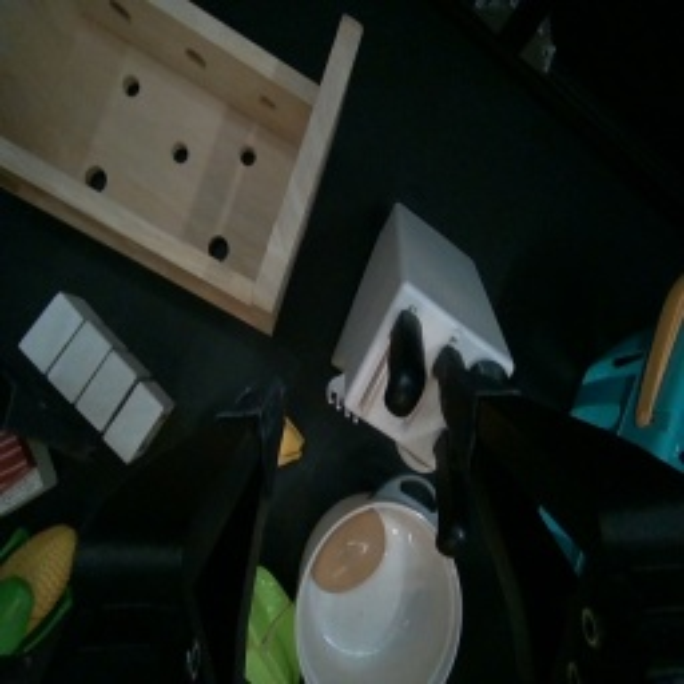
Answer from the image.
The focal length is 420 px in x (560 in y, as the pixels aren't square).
Find a green vegetable. Give the pixel, then the depth in cm.
(268, 637), 28.9 cm
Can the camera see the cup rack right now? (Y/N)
N
Is the teal basket farther from the camera than the spot at pixel (161, 661)? (Y/N)
Y
Point to the desk, then give the depth in cm.
(508, 161), 37.2 cm
the depth at the spot at pixel (308, 535)? Use cm. Leave out the unit.
32.7
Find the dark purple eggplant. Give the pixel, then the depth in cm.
not in frame
Find a white bowl. Give the pixel, then the depth in cm.
(372, 594), 32.9 cm
